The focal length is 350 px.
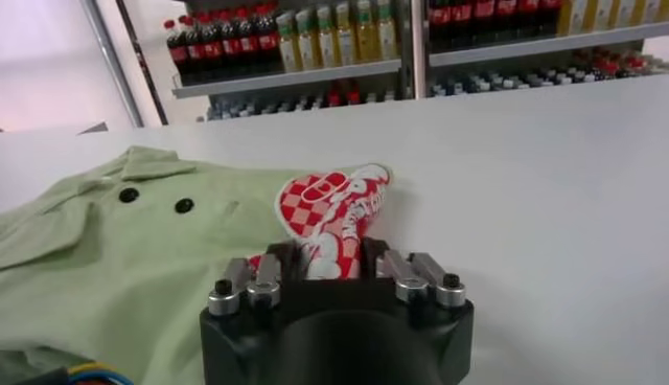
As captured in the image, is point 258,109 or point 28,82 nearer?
point 258,109

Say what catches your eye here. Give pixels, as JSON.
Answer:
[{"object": "shirt", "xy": [116, 252]}]

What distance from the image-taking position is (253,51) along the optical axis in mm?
1278

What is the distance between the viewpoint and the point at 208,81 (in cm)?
132.8

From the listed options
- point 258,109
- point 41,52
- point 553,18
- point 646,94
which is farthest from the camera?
point 41,52

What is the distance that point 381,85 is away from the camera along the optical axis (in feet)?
4.84

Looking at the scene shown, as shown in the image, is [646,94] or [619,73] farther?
[619,73]

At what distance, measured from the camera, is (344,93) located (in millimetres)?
1411

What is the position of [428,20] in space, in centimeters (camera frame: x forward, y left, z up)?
(111.3, -29.9, 57.8)

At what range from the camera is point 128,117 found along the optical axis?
213.0cm

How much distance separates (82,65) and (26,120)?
60.4cm

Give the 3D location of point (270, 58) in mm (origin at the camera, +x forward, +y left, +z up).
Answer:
(1301, 250, 531)

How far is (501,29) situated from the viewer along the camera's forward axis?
3.920 feet

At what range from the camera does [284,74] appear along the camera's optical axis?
1273 mm

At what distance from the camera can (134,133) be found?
1.793ft

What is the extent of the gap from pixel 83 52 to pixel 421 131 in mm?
2325

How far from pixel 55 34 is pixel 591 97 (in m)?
2.54

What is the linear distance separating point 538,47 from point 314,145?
3.736 feet
